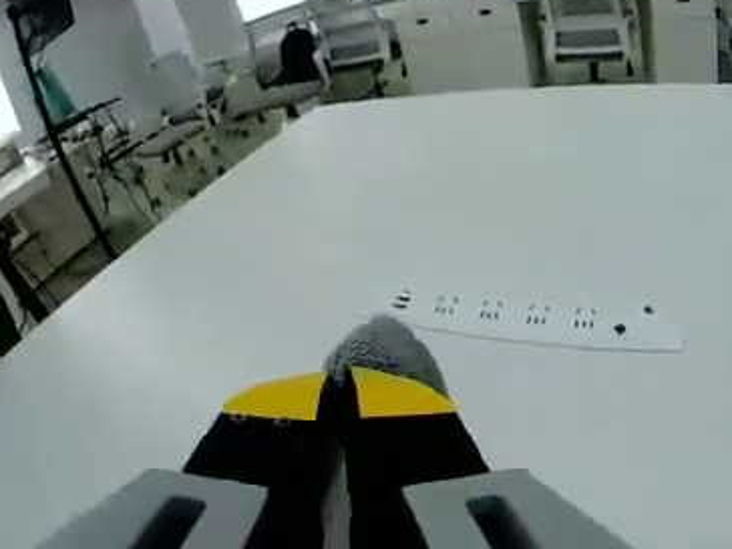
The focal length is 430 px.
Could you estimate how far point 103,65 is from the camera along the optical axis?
3525 mm

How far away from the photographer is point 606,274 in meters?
0.353

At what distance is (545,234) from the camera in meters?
0.421

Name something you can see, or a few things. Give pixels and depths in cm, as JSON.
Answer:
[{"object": "power strip", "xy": [535, 314], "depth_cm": 34.7}]

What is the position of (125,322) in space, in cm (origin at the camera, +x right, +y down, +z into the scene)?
(-29.7, 7.4, 47.4)

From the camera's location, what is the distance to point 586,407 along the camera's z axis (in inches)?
10.52

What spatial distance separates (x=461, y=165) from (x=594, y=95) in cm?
33.1

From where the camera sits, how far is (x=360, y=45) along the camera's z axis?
8.060 ft

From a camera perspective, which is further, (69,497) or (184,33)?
(184,33)

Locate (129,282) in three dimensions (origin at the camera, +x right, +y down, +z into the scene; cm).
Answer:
(-33.7, 2.5, 54.9)

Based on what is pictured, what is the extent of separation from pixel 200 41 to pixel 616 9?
363.7cm

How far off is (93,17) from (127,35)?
1.575 feet

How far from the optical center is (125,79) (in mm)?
3764

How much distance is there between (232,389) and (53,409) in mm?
230

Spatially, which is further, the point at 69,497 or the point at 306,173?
the point at 306,173

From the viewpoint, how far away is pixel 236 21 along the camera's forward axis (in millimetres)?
3763

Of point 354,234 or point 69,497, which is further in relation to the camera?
point 354,234

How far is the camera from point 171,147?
259.4 centimetres
